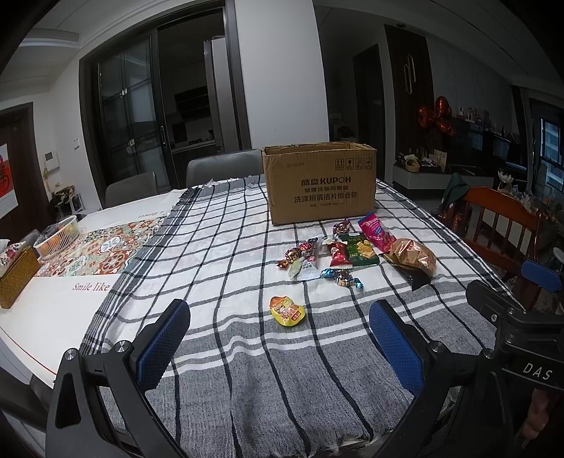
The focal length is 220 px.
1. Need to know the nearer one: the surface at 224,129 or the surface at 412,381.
the surface at 412,381
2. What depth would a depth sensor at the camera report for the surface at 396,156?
229 cm or so.
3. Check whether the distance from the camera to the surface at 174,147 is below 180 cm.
Nope
